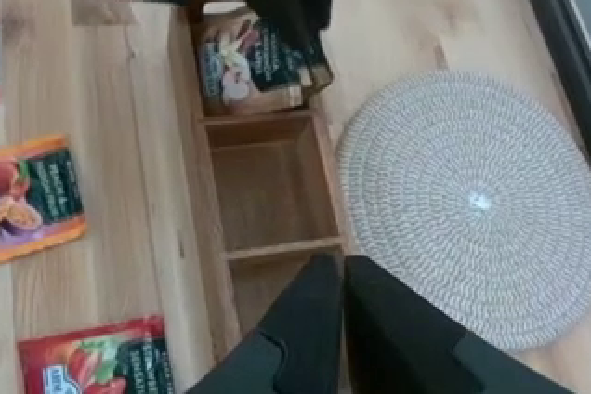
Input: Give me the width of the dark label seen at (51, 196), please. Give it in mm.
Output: 28 mm.
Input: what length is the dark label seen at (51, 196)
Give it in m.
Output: 0.040 m.
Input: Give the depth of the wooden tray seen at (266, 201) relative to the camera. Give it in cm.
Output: 36.9 cm.
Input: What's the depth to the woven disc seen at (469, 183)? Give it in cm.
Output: 40.5 cm.
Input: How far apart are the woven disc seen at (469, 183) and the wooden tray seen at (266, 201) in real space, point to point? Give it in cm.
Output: 14.0 cm.
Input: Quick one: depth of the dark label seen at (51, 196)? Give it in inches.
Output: 13.5 in.
